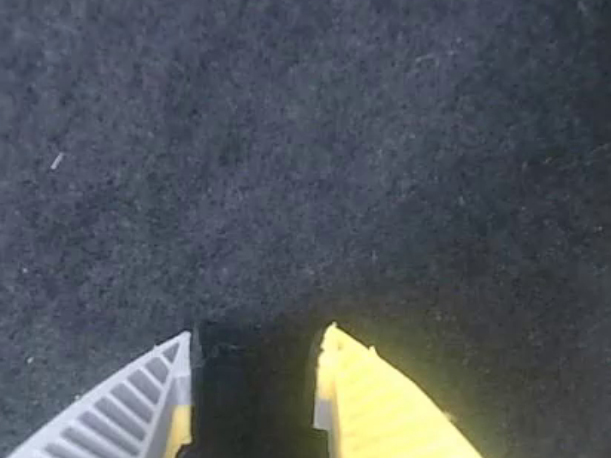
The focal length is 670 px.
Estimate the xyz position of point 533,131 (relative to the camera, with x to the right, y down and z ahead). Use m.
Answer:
(0.038, -0.016, 0.116)

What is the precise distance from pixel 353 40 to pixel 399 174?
0.076ft

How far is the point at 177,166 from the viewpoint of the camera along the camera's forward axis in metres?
0.113

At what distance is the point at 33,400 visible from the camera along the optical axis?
12.0 centimetres

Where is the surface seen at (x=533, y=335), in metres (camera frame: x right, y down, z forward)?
(0.041, 0.019, 0.125)

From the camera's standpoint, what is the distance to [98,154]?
0.365ft

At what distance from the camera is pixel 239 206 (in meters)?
0.115

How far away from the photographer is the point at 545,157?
0.385 ft

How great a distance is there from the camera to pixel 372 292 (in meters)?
0.121

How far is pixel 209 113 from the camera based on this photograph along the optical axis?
11.1 cm

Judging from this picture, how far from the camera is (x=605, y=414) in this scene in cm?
13.0

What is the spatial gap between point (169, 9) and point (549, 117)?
65mm

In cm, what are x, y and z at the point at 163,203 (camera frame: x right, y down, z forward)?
(-2.4, -0.4, 11.4)

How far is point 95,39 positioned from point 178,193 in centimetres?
2.8

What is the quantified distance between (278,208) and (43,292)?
0.044 m

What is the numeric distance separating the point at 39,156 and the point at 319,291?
53 mm

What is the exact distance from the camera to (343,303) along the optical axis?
121mm

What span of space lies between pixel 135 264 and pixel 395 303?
0.152 feet
